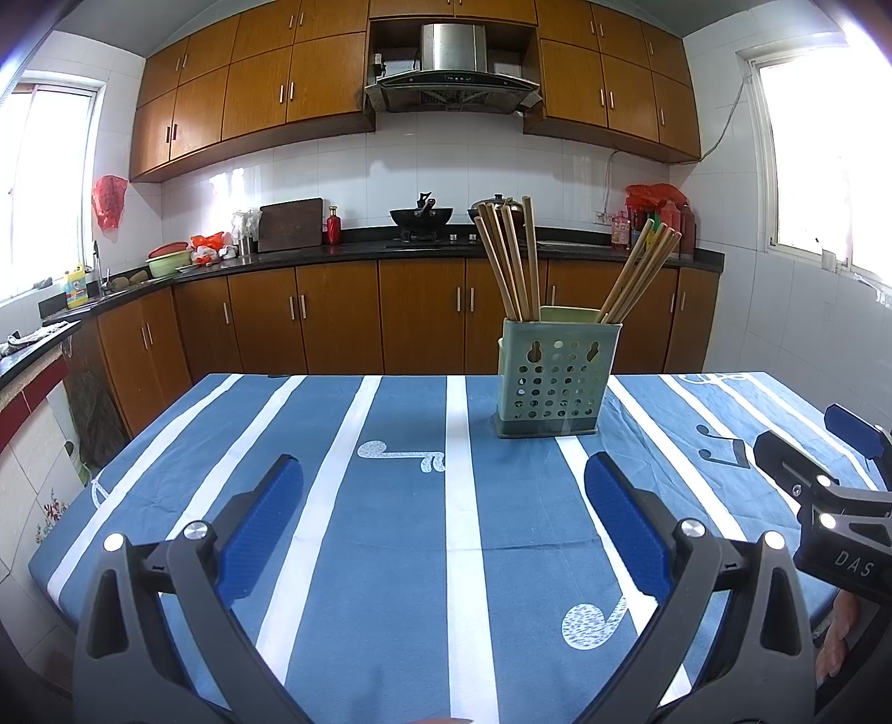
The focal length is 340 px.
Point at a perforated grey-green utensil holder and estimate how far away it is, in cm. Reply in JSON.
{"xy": [556, 363], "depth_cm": 36.2}
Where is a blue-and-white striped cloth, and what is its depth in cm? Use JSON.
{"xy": [444, 569], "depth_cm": 23.3}
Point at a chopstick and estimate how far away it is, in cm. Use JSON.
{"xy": [624, 277], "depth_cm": 31.5}
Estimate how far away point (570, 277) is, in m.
1.514
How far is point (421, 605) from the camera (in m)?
0.200
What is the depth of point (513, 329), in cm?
34.5
